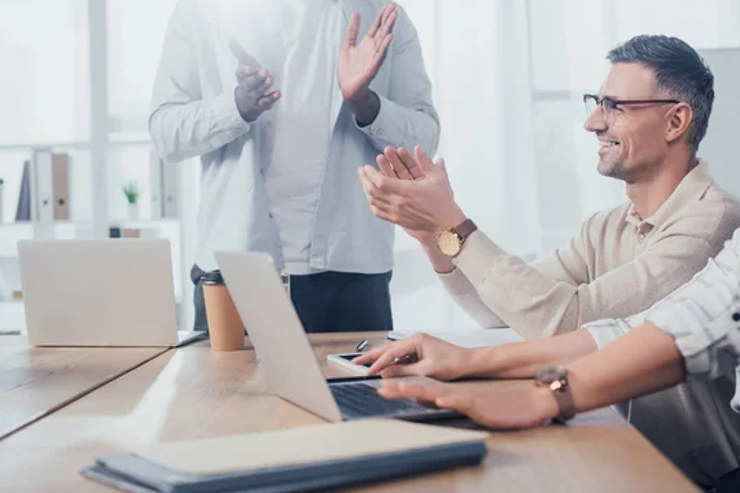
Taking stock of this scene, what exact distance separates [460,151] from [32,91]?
2.23 m

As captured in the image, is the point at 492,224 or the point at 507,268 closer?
the point at 507,268

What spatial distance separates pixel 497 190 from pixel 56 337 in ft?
10.0

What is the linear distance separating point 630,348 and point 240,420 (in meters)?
0.44

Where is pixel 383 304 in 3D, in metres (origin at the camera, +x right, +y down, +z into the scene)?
(0.04, 0.15, 2.40)

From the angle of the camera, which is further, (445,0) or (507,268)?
(445,0)

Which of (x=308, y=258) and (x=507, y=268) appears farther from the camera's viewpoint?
(x=308, y=258)

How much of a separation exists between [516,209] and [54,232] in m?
2.31

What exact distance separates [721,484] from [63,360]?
3.47 feet

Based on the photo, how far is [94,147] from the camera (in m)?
4.64

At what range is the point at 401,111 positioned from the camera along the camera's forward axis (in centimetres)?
240

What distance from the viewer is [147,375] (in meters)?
1.38

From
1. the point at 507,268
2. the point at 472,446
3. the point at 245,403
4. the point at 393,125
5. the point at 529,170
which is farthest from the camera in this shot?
the point at 529,170

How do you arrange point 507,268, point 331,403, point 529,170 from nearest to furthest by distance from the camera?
point 331,403 → point 507,268 → point 529,170

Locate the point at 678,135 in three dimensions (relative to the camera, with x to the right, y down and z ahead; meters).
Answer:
(0.61, -0.22, 1.81)

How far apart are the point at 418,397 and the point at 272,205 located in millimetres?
1550

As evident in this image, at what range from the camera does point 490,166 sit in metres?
4.50

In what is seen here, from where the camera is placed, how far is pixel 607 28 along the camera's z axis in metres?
4.52

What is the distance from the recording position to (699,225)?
1.60 metres

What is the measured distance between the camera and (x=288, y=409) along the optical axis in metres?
1.07

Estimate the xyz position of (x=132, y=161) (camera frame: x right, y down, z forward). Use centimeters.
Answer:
(-121, -43, 464)

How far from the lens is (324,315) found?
7.57 ft

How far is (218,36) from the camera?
245cm
